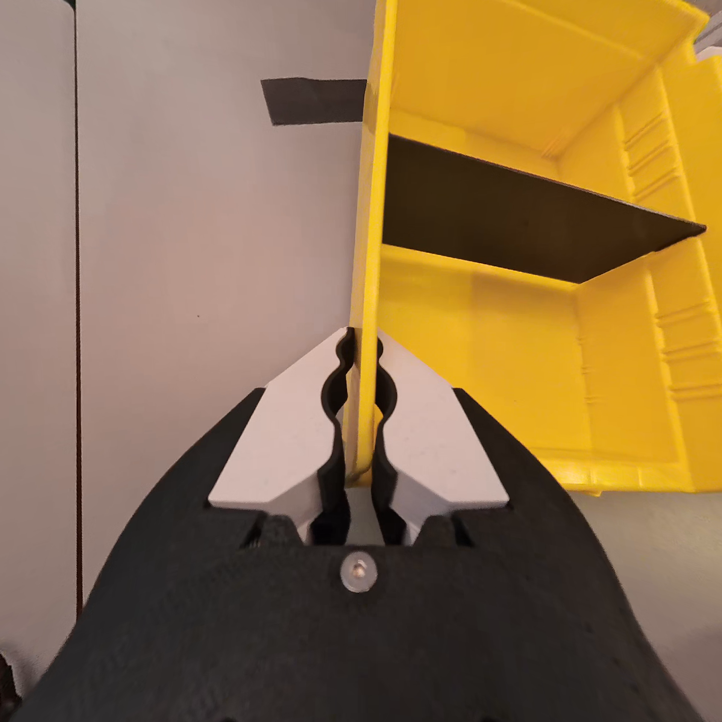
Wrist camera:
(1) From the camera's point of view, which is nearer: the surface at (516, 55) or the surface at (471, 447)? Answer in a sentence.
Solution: Between the surface at (516, 55) and the surface at (471, 447), the lens is nearest to the surface at (471, 447).
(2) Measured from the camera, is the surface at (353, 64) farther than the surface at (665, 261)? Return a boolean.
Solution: true
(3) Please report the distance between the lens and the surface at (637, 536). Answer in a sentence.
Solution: In camera coordinates, the surface at (637, 536) has a depth of 21.1 centimeters.
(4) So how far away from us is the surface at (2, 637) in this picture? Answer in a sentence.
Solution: The z-distance from the camera to the surface at (2, 637) is 16.3 centimeters.
